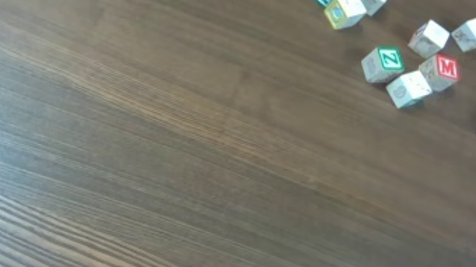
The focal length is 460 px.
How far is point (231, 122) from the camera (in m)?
0.471
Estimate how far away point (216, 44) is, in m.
0.504
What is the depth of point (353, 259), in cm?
44.5
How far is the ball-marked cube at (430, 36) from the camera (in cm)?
54.9
